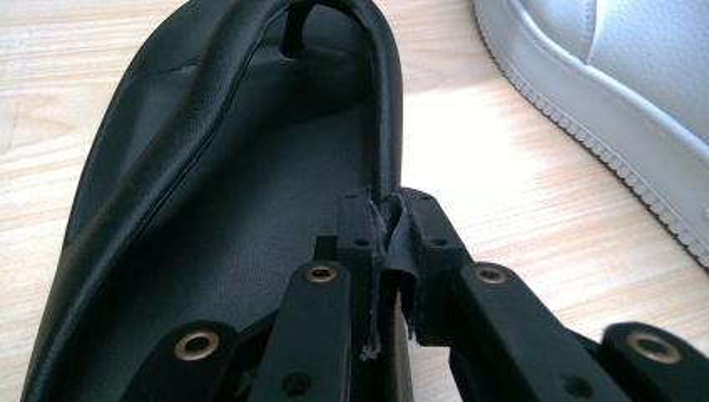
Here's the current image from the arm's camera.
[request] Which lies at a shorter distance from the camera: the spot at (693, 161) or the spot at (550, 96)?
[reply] the spot at (693, 161)
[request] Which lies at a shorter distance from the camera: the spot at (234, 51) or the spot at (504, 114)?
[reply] the spot at (234, 51)
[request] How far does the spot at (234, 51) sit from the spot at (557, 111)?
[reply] around 15.8 cm
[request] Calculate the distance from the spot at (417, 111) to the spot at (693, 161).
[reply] around 11.1 cm
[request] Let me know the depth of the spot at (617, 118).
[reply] around 15.7 cm
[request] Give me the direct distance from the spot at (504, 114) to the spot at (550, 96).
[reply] around 2.4 cm
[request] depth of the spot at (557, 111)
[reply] around 18.0 cm
